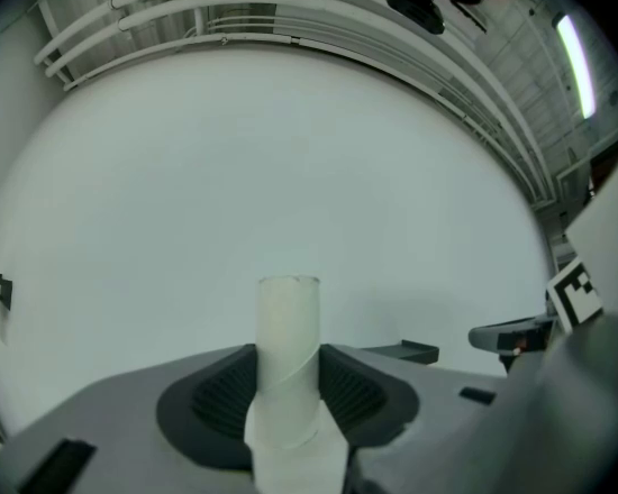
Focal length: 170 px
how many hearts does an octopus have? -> an octopus has three hearts.
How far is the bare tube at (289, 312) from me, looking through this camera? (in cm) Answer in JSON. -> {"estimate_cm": 10.1}
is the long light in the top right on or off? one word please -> on
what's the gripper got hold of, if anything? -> it's holding a pale, whitish cylinder between its dark fingers.
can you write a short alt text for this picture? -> a wide-angle view from a gripper holding a pale cylinder in front of a big blank white surface, with pipes and a bright light overhead.
